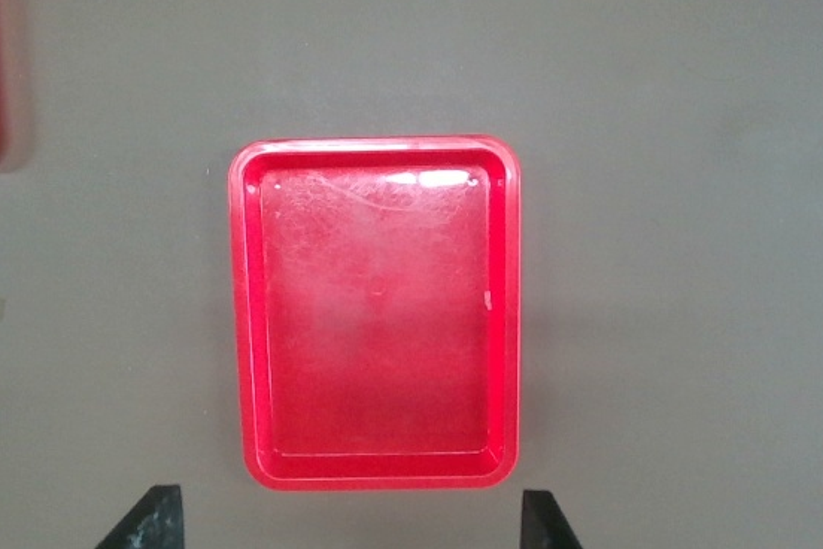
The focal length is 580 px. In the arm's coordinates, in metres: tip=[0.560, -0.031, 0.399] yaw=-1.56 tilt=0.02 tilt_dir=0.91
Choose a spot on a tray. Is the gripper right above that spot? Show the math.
Tray: pixel (377, 312)
Where the gripper would land: (388, 310)
Offset right in the picture ~ -0.010 m
Offset up in the picture ~ -0.001 m
Picture right, in the arm's axes = (cos(yaw), sin(yaw)) = (cos(-1.56), sin(-1.56)) = (0.011, -1.000)
Picture up, in the arm's axes = (-sin(yaw), cos(yaw)) = (1.000, 0.011)
Move = offset right * picture right + offset up * picture up = -0.010 * (0.011, -1.000) + (-0.001) * (1.000, 0.011) = (-0.001, 0.010) m
New position = tip + move = (0.560, -0.031) + (-0.001, 0.010) = (0.559, -0.021) m
Length of the move = sqrt((-0.001)**2 + 0.010**2) = 0.010 m
Lined up (within 0.02 m)? 0.010 < 0.02, so yes
